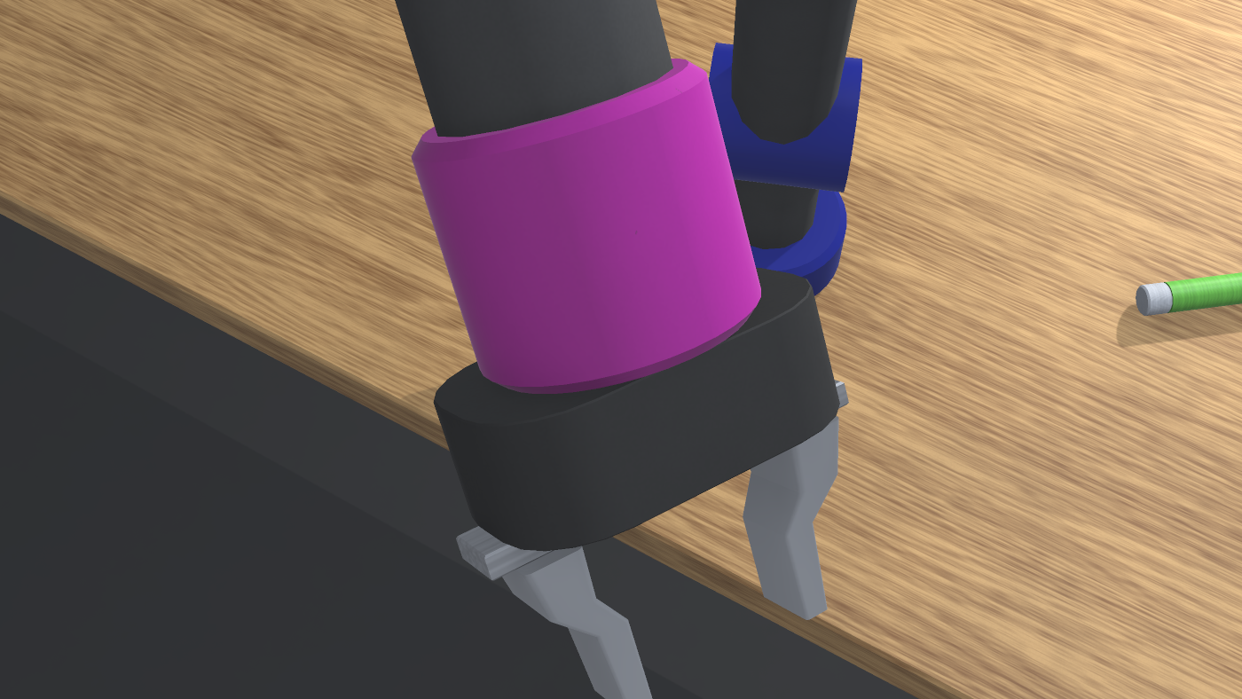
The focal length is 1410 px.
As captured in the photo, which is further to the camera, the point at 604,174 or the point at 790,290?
the point at 790,290

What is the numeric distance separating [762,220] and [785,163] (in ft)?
0.18

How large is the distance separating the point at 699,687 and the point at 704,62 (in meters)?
0.93

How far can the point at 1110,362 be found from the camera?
2.450ft

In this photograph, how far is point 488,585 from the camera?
1.67 metres

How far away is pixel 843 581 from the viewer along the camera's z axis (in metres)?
0.68

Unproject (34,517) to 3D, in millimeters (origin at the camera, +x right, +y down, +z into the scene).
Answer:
(-715, 205, 1722)

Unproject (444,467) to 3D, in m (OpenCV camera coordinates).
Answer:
(-0.220, 0.146, 1.754)

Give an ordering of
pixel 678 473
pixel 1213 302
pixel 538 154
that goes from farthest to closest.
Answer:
1. pixel 1213 302
2. pixel 678 473
3. pixel 538 154

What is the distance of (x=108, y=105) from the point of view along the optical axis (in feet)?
2.78

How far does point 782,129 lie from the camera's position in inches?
25.64

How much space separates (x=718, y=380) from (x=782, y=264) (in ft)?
1.51

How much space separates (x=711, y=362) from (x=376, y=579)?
1.45 metres

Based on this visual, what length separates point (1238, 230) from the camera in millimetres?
791

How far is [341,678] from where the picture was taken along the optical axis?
5.292 ft

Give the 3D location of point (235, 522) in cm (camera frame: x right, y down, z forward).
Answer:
(-46.8, 21.1, 171.6)

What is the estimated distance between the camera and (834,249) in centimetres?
74.7

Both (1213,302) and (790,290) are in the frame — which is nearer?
(790,290)

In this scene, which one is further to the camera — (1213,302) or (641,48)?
(1213,302)

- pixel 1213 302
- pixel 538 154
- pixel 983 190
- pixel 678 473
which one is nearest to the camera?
pixel 538 154

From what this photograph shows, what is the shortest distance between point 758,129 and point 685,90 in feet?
1.29

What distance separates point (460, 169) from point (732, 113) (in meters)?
0.41

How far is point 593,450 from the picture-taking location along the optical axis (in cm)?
27.6
